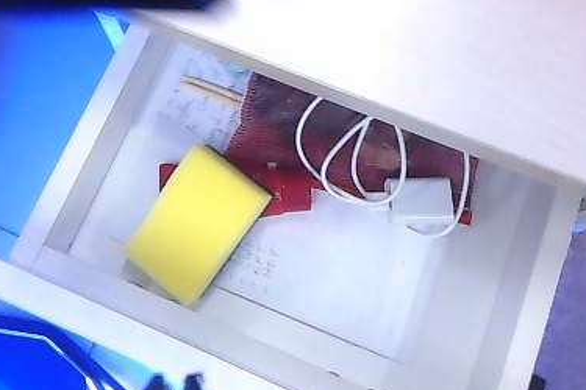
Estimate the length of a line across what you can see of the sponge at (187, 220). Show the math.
Actual size ≈ 7.0 cm
Edge pixels: (157, 198), (231, 252)
Apparent size = √((231 - 157)² + (252 - 198)²) = 92 px
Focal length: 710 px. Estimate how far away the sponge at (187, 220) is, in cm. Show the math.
Depth = focal length · actual size / apparent size = 710 · 7.0 / 92 = 54.0 cm
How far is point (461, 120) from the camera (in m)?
0.425
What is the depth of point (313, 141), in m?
0.568
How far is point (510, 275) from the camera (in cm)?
53.8
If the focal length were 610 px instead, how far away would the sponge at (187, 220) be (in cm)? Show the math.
Depth = focal length · actual size / apparent size = 610 · 7.0 / 92 = 46.4 cm
